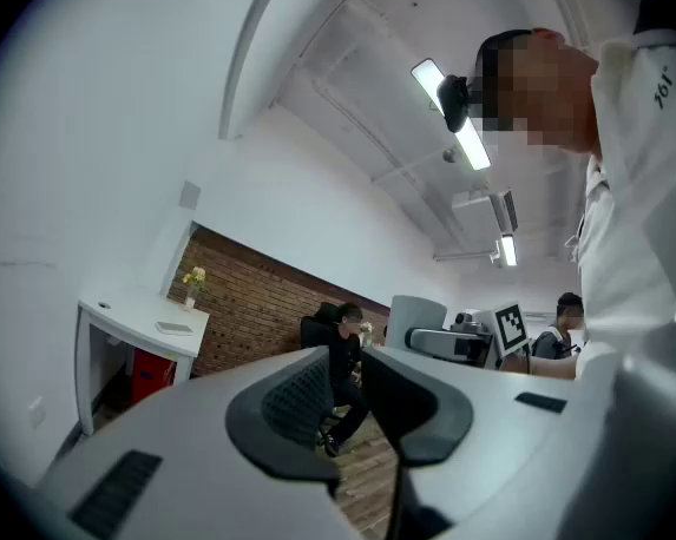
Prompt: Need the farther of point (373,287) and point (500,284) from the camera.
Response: point (500,284)

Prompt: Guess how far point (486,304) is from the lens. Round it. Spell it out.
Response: three hundred seventy-one centimetres

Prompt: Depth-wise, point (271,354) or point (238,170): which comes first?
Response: point (238,170)

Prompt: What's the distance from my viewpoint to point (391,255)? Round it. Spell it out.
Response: two hundred sixty-two centimetres

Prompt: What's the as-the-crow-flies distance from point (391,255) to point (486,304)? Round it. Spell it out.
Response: three hundred forty centimetres

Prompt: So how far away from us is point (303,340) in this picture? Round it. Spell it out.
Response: one hundred sixty centimetres

